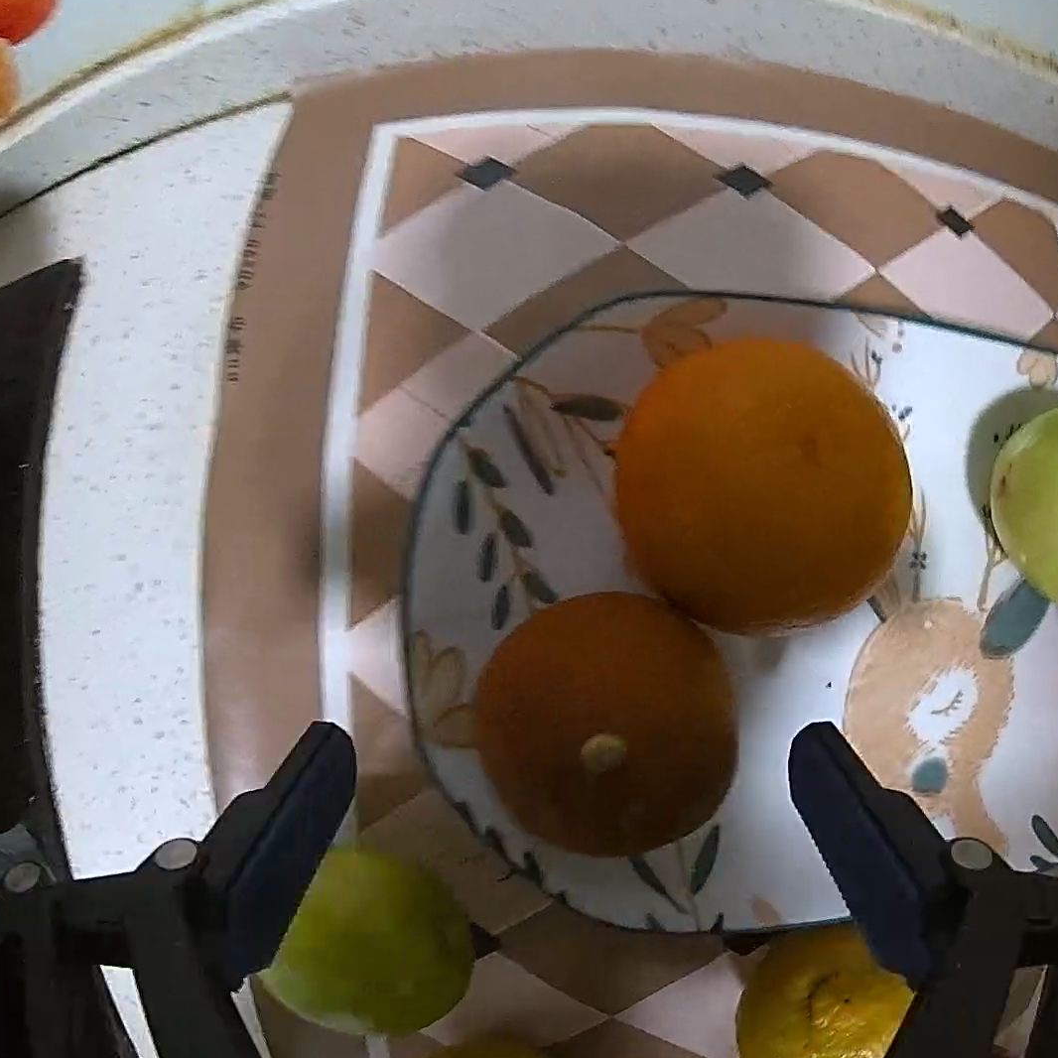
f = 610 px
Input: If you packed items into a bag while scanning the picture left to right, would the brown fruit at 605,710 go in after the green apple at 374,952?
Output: yes
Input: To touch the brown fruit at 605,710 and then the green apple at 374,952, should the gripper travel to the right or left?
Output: left
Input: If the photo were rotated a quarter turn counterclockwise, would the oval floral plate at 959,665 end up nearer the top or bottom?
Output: top
